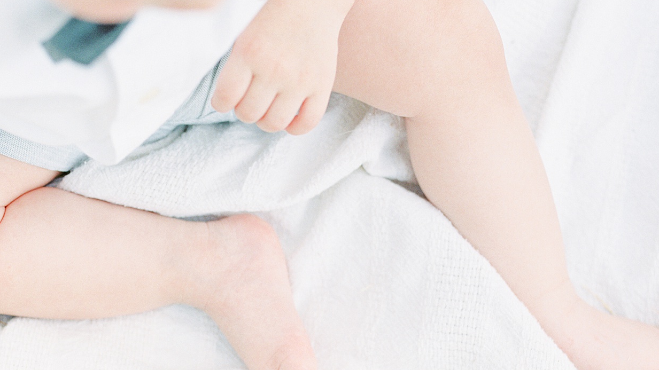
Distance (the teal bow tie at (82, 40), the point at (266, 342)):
14.3 inches.
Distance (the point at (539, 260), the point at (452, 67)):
7.4 inches.
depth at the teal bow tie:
24.6 inches.
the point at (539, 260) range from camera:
36.7 inches.
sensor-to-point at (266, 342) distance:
36.4 inches.
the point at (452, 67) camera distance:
33.5 inches.
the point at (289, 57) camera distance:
29.1 inches.
